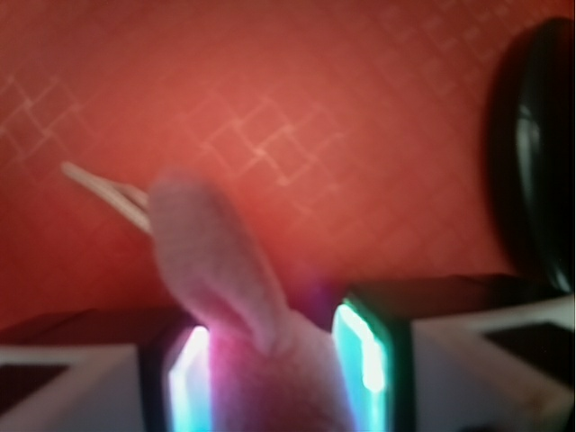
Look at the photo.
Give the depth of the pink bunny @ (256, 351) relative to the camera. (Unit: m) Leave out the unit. 0.061
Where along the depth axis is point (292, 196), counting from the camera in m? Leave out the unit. 0.066
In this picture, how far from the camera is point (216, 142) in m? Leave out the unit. 0.064
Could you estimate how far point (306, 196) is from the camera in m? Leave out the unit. 0.067
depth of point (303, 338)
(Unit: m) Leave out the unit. 0.061
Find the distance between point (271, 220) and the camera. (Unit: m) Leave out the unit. 0.066
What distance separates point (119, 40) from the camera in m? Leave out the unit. 0.062
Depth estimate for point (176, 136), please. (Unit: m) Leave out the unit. 0.063
